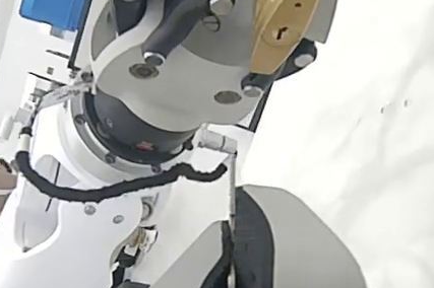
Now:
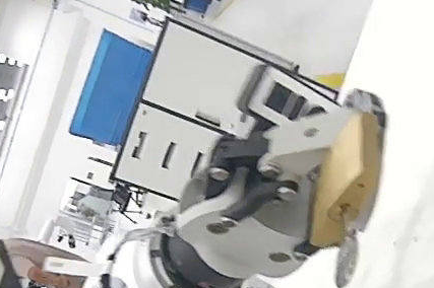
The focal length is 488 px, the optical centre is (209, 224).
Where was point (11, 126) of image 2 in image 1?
out of view
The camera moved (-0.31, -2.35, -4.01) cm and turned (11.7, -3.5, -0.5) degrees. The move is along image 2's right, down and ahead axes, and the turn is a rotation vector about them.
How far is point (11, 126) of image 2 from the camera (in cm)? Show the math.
In image 1: out of view, so can't triangulate
Depth ≈ 602.0 cm
